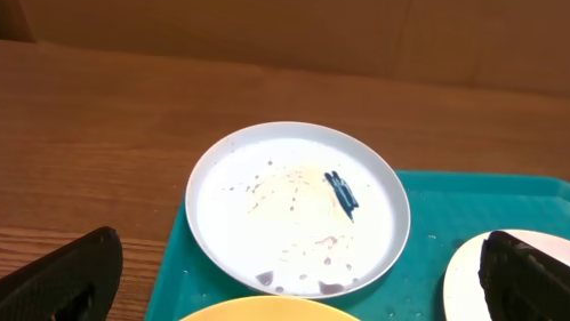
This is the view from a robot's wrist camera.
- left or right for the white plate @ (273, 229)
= left
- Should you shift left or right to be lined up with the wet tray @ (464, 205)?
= right
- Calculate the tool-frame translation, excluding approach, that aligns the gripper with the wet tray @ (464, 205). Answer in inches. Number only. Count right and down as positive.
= [6.2, 6.5]
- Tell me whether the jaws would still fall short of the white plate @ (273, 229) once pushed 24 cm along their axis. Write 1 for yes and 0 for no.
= 0
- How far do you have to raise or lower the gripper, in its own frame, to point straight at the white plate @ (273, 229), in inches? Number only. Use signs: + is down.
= 5.7
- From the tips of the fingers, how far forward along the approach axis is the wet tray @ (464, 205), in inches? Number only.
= 8.5
